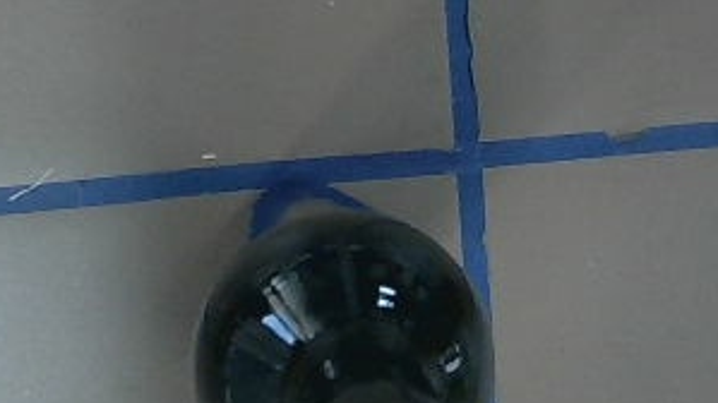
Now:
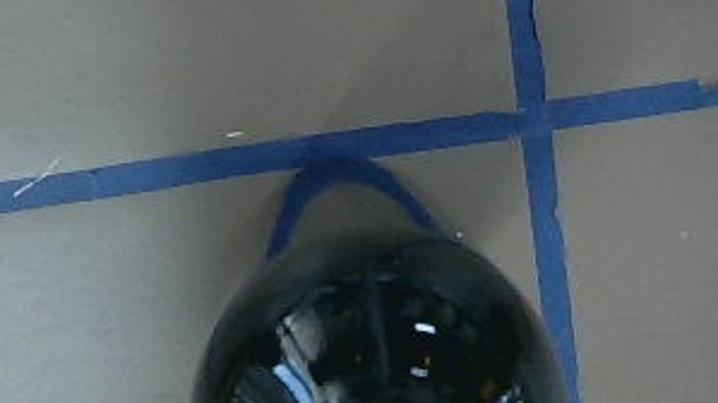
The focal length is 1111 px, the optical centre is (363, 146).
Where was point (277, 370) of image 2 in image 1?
[265, 320]
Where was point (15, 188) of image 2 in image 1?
[11, 193]
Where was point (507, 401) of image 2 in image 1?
[450, 355]
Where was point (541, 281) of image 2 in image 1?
hidden
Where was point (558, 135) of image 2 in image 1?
[487, 172]
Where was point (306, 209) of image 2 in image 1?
[267, 226]
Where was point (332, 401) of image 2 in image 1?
[311, 334]
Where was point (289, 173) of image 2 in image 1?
[255, 193]
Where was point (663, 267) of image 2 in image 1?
[572, 292]
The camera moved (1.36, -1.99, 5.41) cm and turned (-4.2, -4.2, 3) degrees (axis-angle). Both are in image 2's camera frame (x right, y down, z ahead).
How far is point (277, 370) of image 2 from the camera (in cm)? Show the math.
In image 1: (265, 320)
Lens distortion: small
Corrected for the turn = (265, 320) rotated by (4.2, 4.2, -3) degrees = (354, 240)
Disparity in y = 240 - 370 = -130 px
Pixels from centre = 240 - 146 = 94 px
Depth = (focal length · move down - pixels from centre · move ahead) / disparity = (1111 · (-1.99) - 94 · 5.41) / (-130) = (-2210.89 - 508.54) / (-130) = -2719.43 / (-130) = 20.9 cm
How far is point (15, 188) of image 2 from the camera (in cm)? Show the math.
In image 1: (11, 193)
Lens distortion: small
Corrected for the turn = (11, 193) rotated by (4.2, 4.2, -3) degrees = (100, 127)
Disparity in x = 100 - 15 = 85 px
Pixels from centre = 100 - 363 = -263 px
Depth = (focal length · move right - pixels from centre · move ahead) / disparity = (1111 · 1.36 - (-263) · 5.41) / 85 = (1510.96 - (-1422.83)) / 85 = 2933.79 / 85 = 34.5 cm
